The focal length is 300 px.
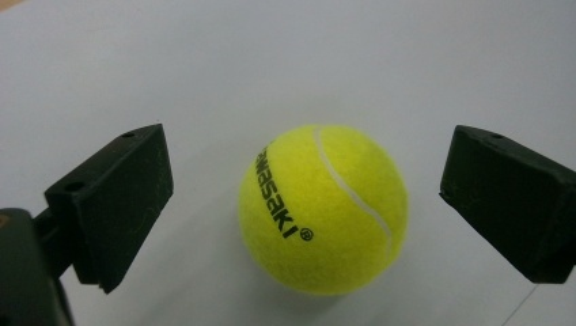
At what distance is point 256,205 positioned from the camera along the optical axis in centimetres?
9.7

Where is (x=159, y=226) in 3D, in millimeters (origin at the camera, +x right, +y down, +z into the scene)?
(-62, 30, 142)

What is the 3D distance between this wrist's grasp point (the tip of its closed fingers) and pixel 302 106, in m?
0.064

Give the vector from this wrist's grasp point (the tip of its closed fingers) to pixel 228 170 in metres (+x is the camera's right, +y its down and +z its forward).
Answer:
(-0.035, 0.008, 0.044)

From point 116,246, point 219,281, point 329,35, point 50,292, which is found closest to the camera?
point 50,292

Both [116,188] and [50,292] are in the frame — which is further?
[116,188]

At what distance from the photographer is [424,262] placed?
0.149m

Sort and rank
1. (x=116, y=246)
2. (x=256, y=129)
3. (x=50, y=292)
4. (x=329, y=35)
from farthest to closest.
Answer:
(x=329, y=35), (x=256, y=129), (x=116, y=246), (x=50, y=292)

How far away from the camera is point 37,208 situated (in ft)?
0.454

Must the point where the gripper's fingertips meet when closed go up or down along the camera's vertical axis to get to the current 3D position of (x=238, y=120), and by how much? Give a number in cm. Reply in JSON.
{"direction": "up", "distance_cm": 1.9}

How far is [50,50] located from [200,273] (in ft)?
0.483

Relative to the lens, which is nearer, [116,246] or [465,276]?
[116,246]

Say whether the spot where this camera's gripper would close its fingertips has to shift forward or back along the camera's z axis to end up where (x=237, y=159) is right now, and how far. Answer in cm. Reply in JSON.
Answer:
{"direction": "forward", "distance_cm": 4.6}

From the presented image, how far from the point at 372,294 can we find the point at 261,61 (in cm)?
13.8

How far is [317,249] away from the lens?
8.9cm

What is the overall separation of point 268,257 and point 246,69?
0.112 meters

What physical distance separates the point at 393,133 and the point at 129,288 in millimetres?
154

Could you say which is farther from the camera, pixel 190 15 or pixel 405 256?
pixel 190 15

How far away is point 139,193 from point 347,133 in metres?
0.067

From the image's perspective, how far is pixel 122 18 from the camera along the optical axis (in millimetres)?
171

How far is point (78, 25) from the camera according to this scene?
0.549 ft

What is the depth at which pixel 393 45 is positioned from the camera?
0.601 feet

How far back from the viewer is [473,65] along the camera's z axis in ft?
0.607

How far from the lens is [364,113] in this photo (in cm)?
16.8

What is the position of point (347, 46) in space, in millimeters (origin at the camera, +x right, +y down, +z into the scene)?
(36, -71, 179)

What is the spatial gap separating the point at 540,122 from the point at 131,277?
0.242 m

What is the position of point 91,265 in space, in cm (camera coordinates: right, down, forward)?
(-4.1, 2.2, 6.2)
